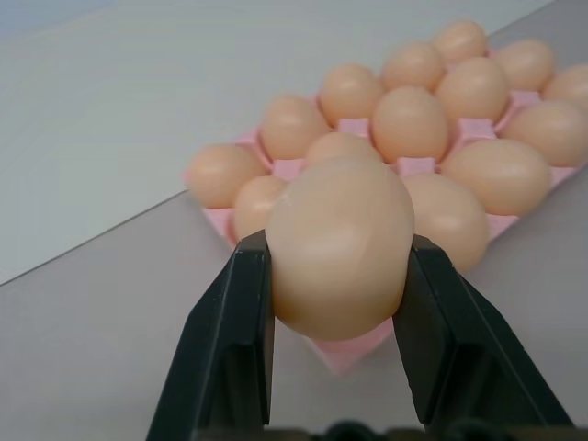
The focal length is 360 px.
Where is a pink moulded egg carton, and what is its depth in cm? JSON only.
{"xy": [340, 356], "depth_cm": 11.5}
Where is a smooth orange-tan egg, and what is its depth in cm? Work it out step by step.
Position in the image: (221, 167)
Edge pixels: (196, 197), (247, 149)
Apparent size = √((247 - 196)² + (197 - 149)²) = 70 px
True size ≈ 3.6 cm
Distance = focal length × true size / apparent size = 360 × 3.6 / 70 = 18.5 cm
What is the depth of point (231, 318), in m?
0.065
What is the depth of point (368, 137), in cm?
19.1
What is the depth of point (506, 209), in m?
0.155
